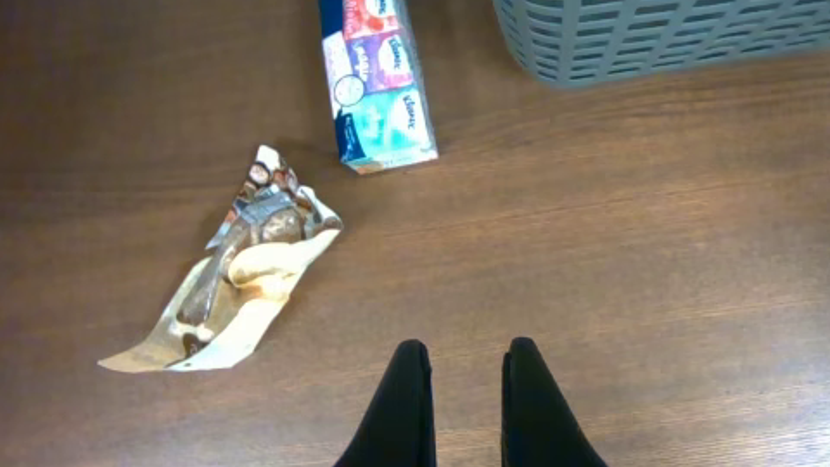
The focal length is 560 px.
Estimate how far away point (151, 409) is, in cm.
46.4
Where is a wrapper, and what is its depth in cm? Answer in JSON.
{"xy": [277, 230], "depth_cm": 44.5}
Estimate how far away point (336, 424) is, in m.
0.452
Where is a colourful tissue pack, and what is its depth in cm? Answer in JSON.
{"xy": [374, 68], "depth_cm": 46.5}
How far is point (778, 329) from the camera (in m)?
0.449
